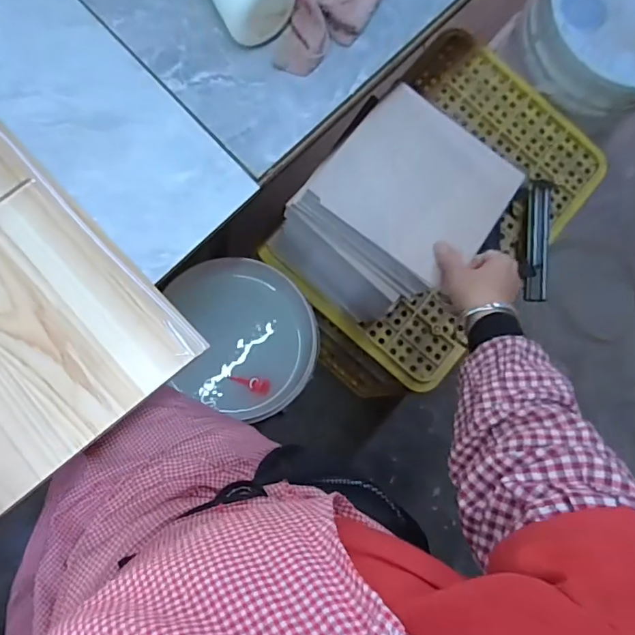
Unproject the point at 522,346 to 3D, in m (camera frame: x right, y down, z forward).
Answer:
(0.181, 0.029, 0.468)

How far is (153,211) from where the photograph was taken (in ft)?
1.403

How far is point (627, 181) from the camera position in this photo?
1456 millimetres

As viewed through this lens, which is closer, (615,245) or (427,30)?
(427,30)

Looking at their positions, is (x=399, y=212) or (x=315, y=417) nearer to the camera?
(x=399, y=212)

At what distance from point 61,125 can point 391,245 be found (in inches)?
14.63

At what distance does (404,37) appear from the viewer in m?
0.519

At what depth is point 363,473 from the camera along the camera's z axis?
111.1cm

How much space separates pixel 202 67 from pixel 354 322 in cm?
48.1

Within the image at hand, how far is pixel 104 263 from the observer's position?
1.315 ft

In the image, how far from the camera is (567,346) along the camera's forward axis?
125.4 cm

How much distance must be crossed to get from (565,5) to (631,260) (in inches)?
26.41

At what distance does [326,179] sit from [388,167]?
7.9 cm

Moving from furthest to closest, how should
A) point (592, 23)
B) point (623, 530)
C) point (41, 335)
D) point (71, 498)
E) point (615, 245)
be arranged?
point (615, 245), point (592, 23), point (71, 498), point (41, 335), point (623, 530)

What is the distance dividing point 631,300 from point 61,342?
142.4 centimetres

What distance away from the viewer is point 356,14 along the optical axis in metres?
0.482

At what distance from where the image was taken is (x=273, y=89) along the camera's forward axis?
0.475 m

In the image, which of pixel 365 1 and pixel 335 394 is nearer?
pixel 365 1

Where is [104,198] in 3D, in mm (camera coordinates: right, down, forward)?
(-186, -102, 417)

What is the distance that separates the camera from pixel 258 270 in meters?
0.796

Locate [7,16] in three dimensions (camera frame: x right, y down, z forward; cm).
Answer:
(-28.0, -26.8, 43.9)

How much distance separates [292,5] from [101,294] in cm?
30.3

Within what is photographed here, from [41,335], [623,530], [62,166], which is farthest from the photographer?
[62,166]
